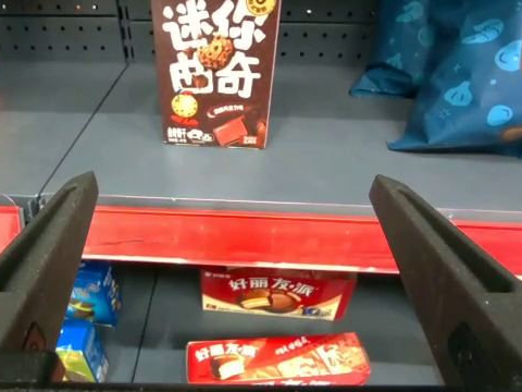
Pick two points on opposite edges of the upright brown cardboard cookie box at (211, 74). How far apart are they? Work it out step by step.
Real size ~ 9.2 cm
Edge pixels: (157, 74), (272, 74)
Size in the image = 272 - 157 = 115 px
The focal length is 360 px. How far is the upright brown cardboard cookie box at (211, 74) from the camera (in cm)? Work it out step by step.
Distance = focal length * real size / size in the image = 360 * 9.2 / 115 = 28.8 cm
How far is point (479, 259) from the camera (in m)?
0.085
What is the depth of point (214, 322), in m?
0.662
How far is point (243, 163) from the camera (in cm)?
30.7
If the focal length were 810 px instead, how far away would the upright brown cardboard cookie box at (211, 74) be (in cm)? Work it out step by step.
Distance = focal length * real size / size in the image = 810 * 9.2 / 115 = 64.8 cm
